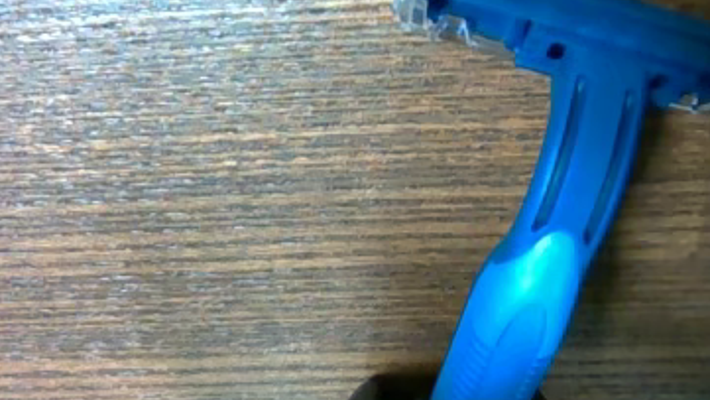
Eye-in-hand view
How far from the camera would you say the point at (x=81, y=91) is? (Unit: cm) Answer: Roughly 8.1 cm.
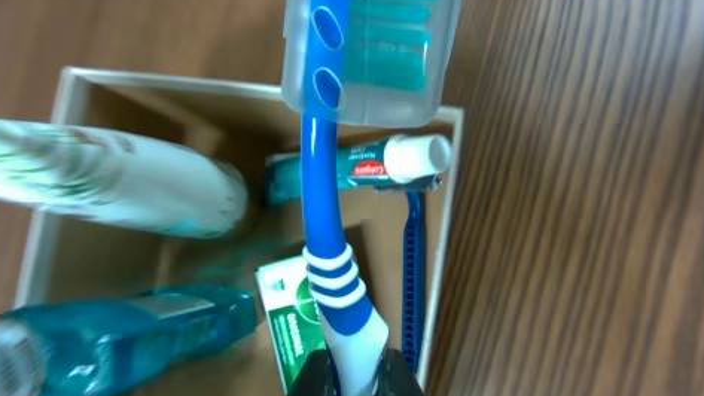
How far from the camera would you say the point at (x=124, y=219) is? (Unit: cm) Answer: Roughly 18.8 cm.
